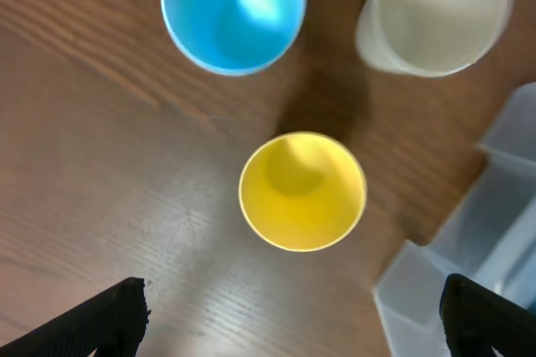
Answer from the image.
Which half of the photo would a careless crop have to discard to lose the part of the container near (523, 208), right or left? right
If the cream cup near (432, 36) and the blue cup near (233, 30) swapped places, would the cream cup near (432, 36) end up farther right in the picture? no
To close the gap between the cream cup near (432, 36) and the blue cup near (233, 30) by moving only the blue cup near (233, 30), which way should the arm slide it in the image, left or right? right
